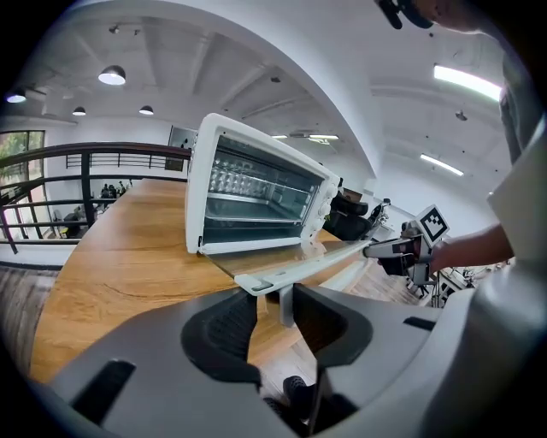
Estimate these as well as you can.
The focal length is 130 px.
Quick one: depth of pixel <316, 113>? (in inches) 123.1 in
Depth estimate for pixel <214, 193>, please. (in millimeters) 423 mm
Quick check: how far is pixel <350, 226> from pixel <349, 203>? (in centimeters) 23.7 cm
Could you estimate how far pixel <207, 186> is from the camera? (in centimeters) 20.2 cm
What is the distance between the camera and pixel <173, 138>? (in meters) 4.024 m
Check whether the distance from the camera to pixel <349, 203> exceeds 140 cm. no
